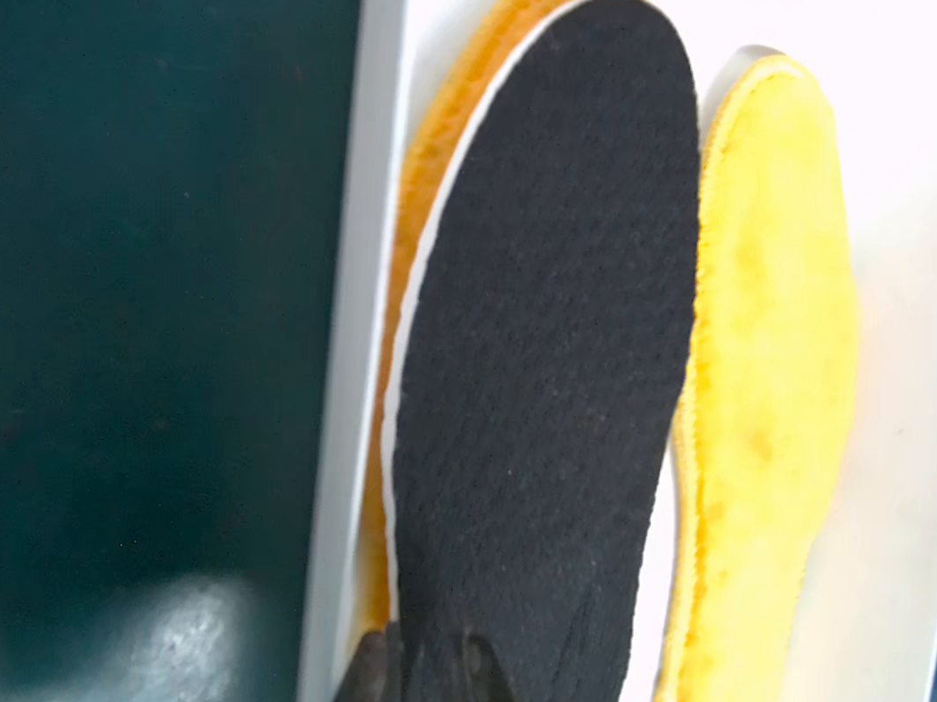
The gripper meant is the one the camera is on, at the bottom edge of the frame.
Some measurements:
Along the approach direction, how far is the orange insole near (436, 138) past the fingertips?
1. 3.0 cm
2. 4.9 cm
2.
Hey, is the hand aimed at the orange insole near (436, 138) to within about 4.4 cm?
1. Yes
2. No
2.
